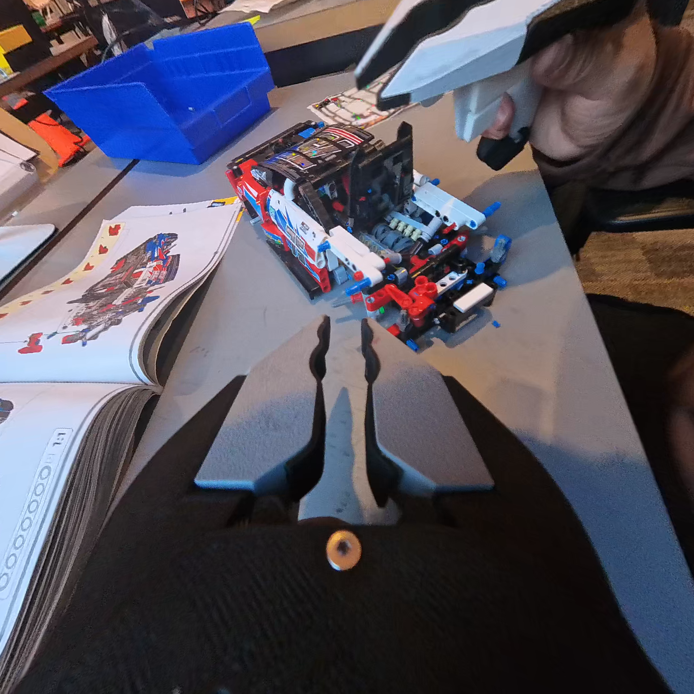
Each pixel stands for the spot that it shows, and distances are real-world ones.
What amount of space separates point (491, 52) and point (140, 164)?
58.0cm

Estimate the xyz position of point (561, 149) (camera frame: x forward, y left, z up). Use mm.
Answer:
(221, -163, 150)

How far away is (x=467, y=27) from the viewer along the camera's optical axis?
0.13 metres

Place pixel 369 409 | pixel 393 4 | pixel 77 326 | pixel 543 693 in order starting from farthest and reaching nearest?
1. pixel 393 4
2. pixel 77 326
3. pixel 369 409
4. pixel 543 693

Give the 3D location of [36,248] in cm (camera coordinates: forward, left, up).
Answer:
(39.7, 42.3, 13.4)

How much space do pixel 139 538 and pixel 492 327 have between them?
200mm

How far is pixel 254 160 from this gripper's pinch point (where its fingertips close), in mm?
246

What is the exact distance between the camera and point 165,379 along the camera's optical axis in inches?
8.86

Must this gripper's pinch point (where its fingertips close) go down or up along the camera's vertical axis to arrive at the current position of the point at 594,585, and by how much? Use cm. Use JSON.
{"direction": "down", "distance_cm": 5.5}

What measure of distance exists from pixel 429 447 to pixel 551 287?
18.9 cm

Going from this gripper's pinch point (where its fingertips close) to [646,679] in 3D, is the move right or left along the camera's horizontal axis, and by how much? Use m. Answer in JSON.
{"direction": "right", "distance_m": 0.042}

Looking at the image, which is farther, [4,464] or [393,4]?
[393,4]

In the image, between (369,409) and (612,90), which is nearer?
(369,409)

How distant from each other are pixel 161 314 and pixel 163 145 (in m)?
0.38

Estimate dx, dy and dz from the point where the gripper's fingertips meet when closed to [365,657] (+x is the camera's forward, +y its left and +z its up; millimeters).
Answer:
(-113, -3, -57)

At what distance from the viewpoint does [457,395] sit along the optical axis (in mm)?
87

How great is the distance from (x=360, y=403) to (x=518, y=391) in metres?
0.09

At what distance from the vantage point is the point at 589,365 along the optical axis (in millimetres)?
167

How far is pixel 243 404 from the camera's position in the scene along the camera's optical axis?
8.4cm

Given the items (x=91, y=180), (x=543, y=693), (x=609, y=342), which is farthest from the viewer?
(x=91, y=180)

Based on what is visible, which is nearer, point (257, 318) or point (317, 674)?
point (317, 674)

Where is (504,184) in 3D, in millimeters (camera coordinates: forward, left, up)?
(270, -146, 150)

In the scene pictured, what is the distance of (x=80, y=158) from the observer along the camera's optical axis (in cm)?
177.2

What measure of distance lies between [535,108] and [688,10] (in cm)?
343.7

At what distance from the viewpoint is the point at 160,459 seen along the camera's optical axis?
0.07 meters

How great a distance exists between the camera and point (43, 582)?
147mm

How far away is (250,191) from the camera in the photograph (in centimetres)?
26.7
